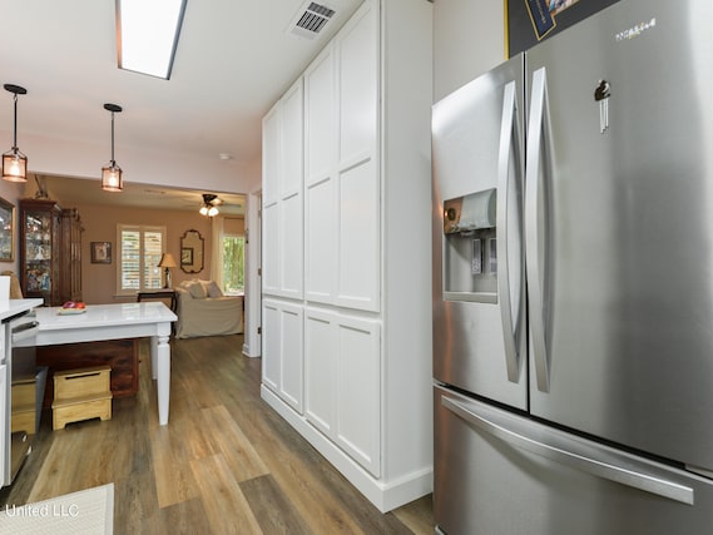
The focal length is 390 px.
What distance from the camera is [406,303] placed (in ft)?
6.41

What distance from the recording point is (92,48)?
8.40 ft

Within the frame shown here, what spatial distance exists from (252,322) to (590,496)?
458 centimetres

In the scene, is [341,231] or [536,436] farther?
[341,231]

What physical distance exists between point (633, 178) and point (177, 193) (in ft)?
26.2

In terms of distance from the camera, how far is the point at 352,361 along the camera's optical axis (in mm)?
2123

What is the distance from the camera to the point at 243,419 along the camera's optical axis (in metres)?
3.02

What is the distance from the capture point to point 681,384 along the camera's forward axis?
0.84 meters

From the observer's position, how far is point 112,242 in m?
9.28

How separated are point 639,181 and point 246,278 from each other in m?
4.84

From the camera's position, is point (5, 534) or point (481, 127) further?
point (5, 534)

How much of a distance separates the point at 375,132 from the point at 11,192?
16.6ft

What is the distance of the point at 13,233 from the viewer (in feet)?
15.7

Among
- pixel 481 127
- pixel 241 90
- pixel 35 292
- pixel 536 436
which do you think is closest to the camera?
pixel 536 436

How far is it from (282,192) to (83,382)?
6.85ft

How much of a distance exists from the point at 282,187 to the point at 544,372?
246cm

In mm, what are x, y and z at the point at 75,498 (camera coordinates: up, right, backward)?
(-1145, -1390, -2000)

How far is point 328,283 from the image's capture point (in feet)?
7.81

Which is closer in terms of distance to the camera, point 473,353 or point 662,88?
point 662,88

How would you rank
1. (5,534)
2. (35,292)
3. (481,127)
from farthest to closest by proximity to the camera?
(35,292)
(5,534)
(481,127)

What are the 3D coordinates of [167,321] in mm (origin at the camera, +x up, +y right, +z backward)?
(-399, -1398, -2962)

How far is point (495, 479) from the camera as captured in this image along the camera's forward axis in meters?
1.27

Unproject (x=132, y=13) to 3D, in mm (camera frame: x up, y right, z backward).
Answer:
(1386, -1220, -2186)
